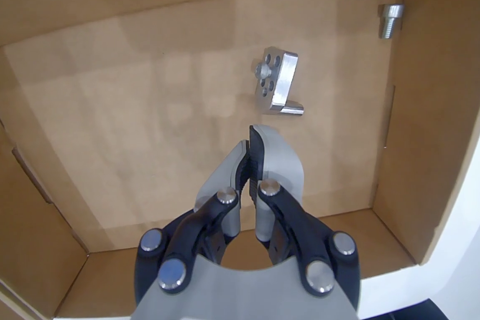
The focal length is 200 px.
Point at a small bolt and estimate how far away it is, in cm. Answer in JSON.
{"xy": [392, 12], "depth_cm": 12.8}
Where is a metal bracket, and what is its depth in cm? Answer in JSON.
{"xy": [275, 72], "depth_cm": 11.9}
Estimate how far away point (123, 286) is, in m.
0.17
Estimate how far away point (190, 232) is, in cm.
7.2
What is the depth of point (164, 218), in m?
0.18
